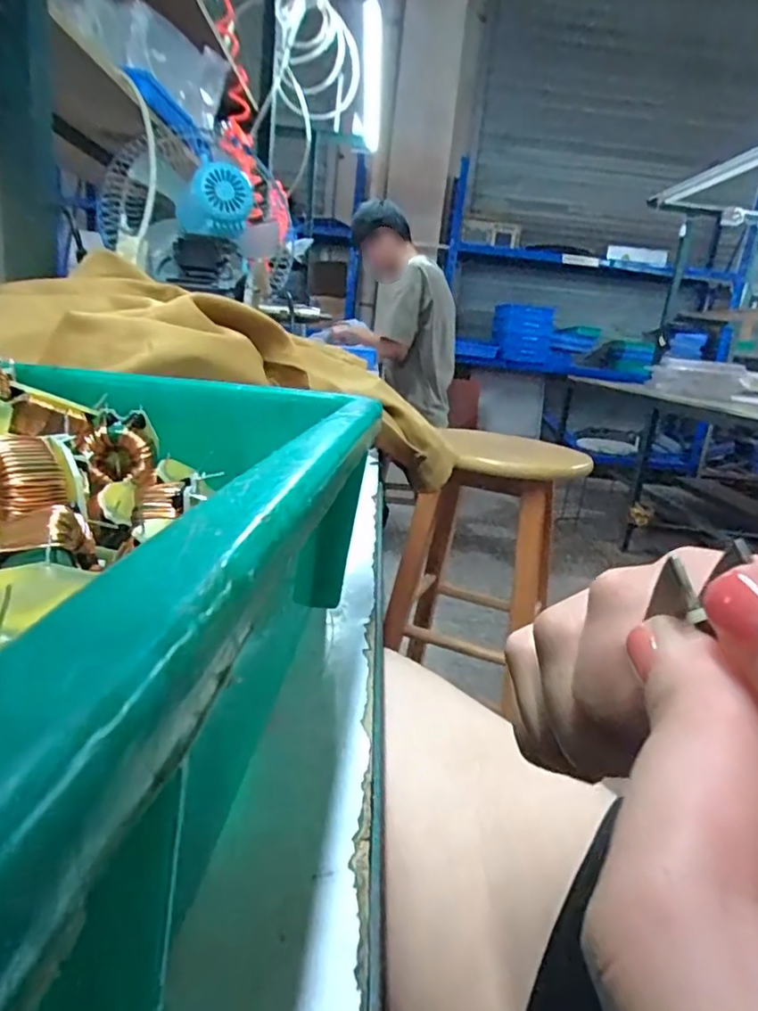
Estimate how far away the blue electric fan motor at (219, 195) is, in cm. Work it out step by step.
Endpoints: (214, 160), (214, 237)
Physical span ≈ 12.1 cm
Apparent span = 237 - 160 = 77 px
Focal length ≈ 590 px
Distance from the camera = focal length · physical span / apparent span = 590 · 12.1 / 77 = 92.7 cm
